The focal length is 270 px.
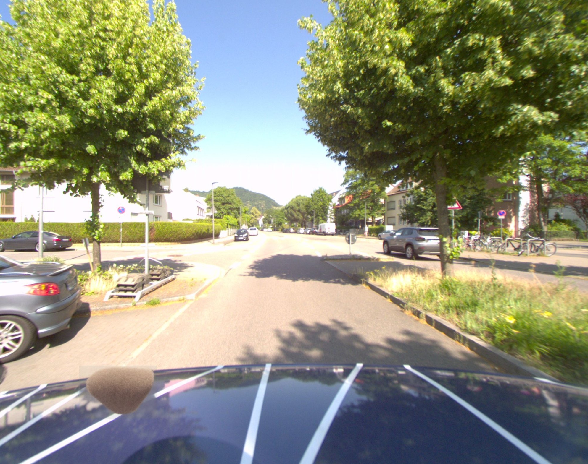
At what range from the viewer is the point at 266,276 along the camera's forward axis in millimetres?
9691

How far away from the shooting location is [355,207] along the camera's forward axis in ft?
176

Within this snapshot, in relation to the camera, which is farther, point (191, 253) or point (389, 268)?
point (191, 253)

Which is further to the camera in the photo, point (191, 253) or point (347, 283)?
point (191, 253)

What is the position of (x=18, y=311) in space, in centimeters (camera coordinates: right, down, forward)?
(-321, 93, 285)

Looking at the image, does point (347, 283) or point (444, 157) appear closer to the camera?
point (444, 157)

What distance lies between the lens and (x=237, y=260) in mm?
13341

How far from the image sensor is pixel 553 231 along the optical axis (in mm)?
30947

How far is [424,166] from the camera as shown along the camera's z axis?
5.65 meters

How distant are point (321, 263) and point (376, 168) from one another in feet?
22.1

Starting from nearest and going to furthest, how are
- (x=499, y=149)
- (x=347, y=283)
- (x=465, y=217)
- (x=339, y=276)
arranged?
(x=499, y=149)
(x=347, y=283)
(x=339, y=276)
(x=465, y=217)

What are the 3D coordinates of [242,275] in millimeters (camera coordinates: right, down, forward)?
(-1824, 1524, 9260)

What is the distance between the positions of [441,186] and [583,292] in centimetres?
572

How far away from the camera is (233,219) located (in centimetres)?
5171

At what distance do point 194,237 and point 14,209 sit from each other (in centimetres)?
1733

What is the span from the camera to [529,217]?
36142 mm

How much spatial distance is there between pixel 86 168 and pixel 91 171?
3.9 inches

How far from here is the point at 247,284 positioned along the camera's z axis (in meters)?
7.82

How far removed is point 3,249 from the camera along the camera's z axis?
15.5 m

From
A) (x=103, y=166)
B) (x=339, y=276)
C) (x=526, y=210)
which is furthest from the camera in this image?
(x=526, y=210)

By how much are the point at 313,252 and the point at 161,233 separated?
1197 centimetres

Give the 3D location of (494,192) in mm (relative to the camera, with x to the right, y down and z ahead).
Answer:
(19835, -3951, 28900)

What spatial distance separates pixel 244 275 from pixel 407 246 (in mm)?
8032
